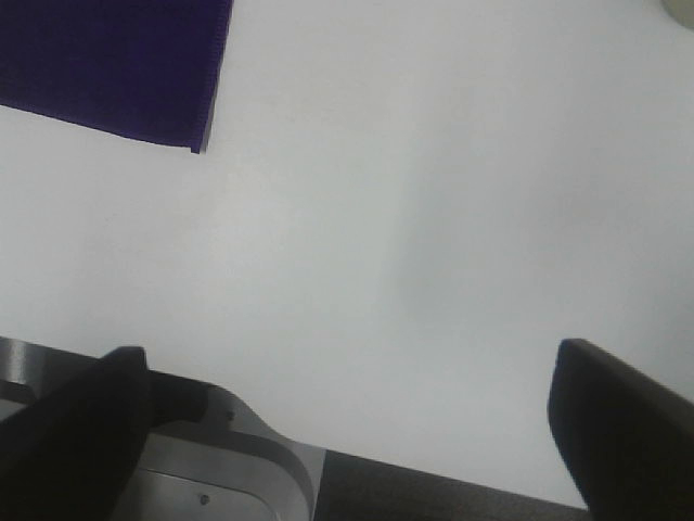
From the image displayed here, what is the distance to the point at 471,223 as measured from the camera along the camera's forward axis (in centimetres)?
33.2

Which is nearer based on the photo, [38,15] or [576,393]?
[576,393]

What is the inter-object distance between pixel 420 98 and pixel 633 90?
0.124 metres

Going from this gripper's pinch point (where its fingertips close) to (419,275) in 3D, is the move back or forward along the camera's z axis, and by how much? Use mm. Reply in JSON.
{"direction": "forward", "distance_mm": 216}

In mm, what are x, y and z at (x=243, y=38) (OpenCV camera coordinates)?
(-63, -123, 331)

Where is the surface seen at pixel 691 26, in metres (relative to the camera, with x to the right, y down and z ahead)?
(0.194, -0.121, 0.308)

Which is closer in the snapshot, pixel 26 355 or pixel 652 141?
pixel 652 141

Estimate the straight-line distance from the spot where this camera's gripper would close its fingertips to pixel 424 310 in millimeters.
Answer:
224

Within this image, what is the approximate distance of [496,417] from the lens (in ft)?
1.121

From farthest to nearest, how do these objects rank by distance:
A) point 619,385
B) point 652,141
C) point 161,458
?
point 161,458
point 652,141
point 619,385

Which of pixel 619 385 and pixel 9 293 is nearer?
pixel 619 385

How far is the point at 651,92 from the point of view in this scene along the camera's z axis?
1.054 ft

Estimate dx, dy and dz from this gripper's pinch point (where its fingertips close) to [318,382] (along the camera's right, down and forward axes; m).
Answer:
(-0.019, 0.059, 0.226)

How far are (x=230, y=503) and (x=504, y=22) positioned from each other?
34.7 cm

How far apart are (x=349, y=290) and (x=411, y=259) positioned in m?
0.043

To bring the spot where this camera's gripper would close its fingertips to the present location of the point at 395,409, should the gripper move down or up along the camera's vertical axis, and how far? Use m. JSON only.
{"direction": "down", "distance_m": 0.075}

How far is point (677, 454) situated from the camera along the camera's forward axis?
7.9 centimetres

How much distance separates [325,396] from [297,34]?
0.226 m

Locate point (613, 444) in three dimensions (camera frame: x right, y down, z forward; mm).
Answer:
(47, 36, 97)

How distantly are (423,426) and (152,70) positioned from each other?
278 millimetres

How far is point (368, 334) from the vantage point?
342mm

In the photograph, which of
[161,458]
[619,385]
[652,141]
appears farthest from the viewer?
[161,458]

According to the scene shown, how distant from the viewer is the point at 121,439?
10.7 cm

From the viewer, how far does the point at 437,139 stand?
12.98 inches

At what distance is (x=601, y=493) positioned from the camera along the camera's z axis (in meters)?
0.101

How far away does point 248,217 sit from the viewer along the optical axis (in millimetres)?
340

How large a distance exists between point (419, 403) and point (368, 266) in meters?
0.093
